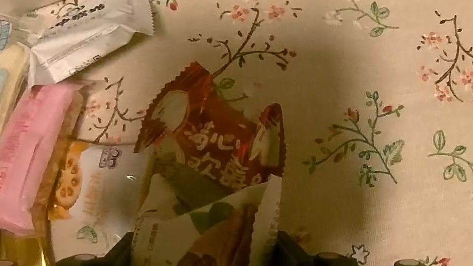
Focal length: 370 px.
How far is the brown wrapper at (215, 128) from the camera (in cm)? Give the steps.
True span: about 6.2 cm
Edge pixels: (153, 101), (284, 159)
Apparent span = sqrt((284 - 153)^2 + (159 - 101)^2) = 143 px
Depth = focal length * true span / apparent span = 370 * 6.2 / 143 = 16.0 cm
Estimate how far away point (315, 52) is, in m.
0.181
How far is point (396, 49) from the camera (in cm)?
17.2
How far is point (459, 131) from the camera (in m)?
0.157
